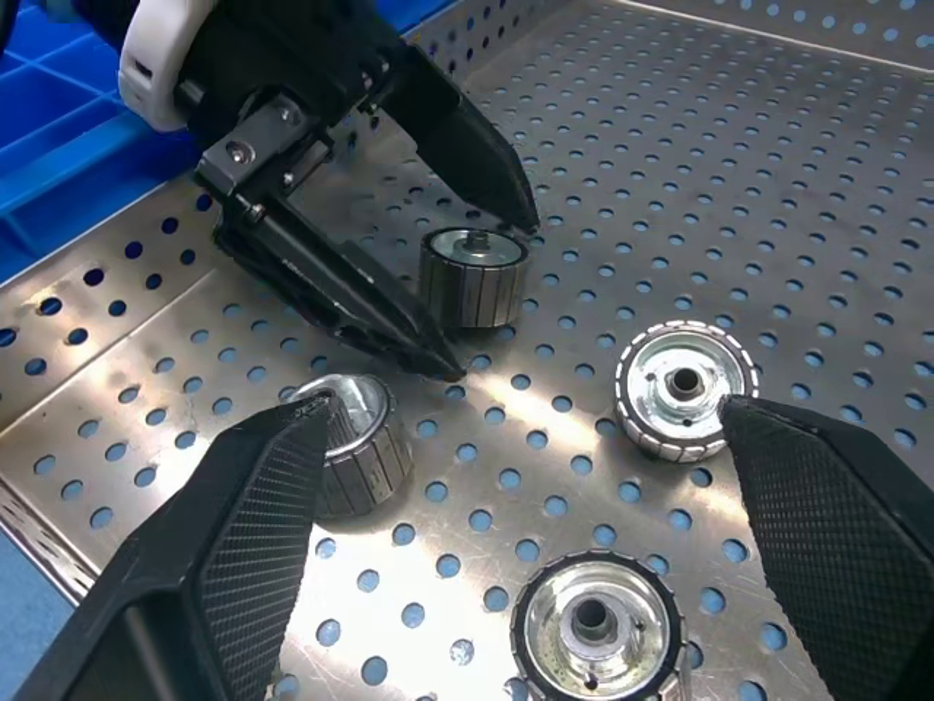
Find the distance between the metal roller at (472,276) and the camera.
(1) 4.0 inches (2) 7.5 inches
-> 2
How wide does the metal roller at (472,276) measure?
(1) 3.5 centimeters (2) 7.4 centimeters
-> 1
